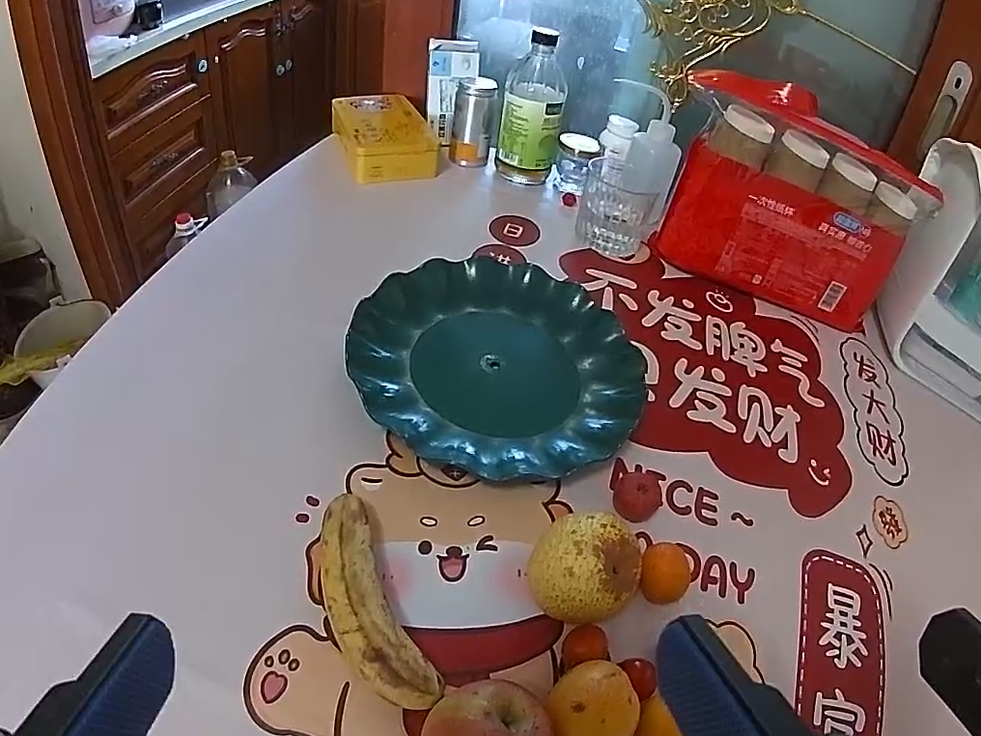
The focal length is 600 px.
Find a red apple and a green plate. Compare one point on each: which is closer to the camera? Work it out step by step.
Red apple: pixel (490, 730), depth ~ 26.5 cm
Green plate: pixel (490, 364), depth ~ 47.7 cm
Compare the depths: 26.5 < 47.7
Closer: red apple
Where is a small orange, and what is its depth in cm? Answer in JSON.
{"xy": [666, 565], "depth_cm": 34.8}
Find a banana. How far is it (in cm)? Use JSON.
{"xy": [377, 647], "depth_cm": 31.2}
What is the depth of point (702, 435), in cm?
45.8
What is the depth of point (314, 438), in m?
0.432
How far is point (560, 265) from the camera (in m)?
0.579
